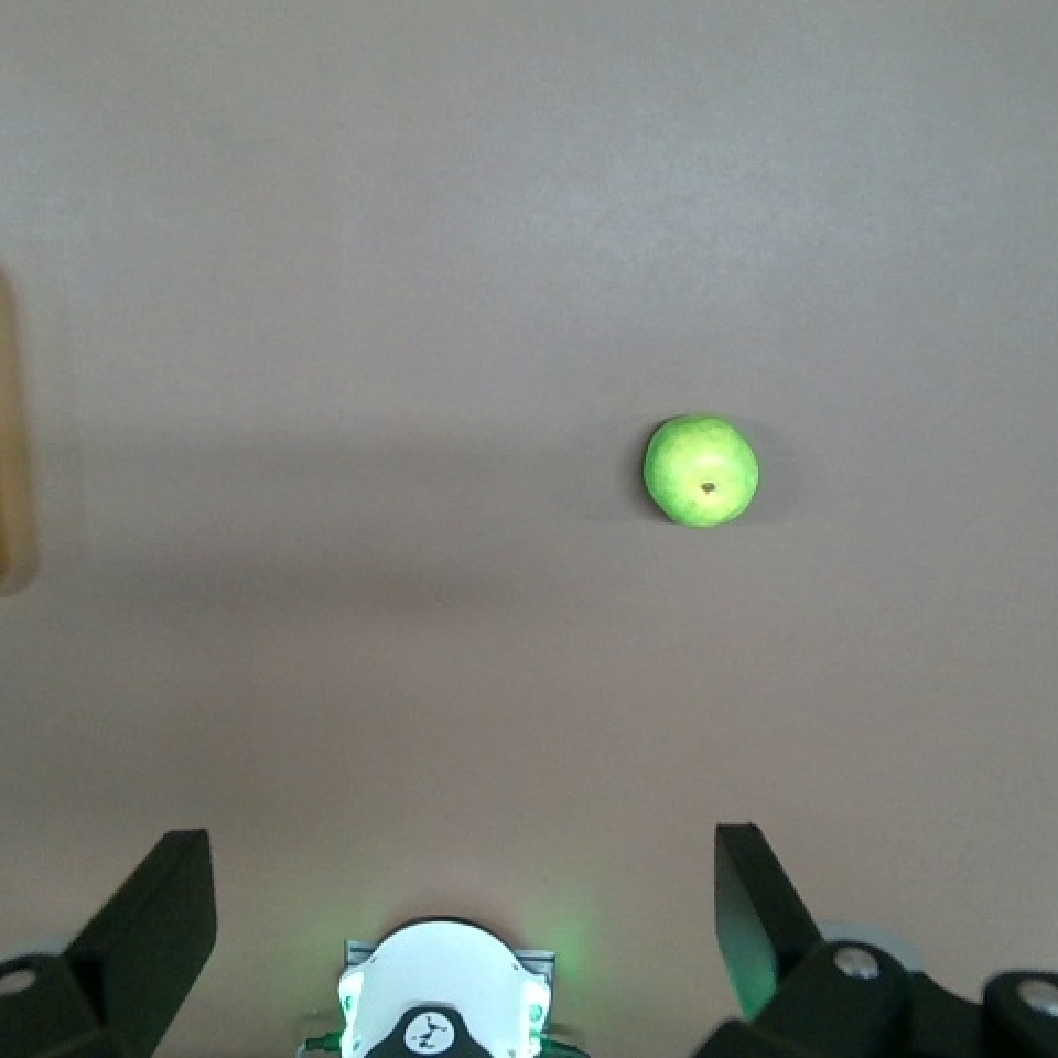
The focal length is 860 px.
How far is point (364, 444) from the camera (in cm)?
64.3
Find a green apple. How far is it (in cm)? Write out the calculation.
Position in the image: (702, 472)
Edges: (642, 471), (759, 471)
Size in pixels = 759 - 642 = 117 px
Actual size ≈ 7.9 cm
Distance from the camera = focal length * actual size / size in pixels = 860 * 7.9 / 117 = 58.1 cm
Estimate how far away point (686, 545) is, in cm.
65.9
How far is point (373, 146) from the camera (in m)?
0.59
